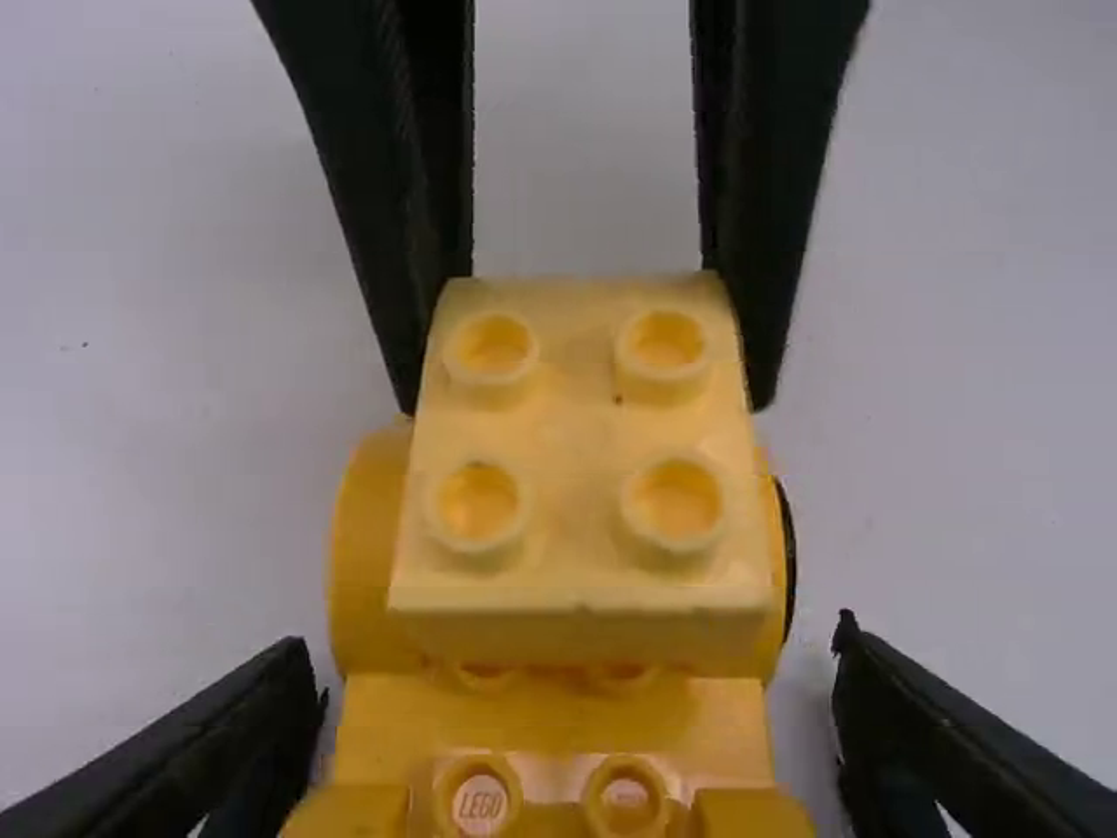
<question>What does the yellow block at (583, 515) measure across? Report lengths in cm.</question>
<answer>3.3</answer>
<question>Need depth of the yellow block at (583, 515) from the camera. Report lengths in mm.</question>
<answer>62</answer>
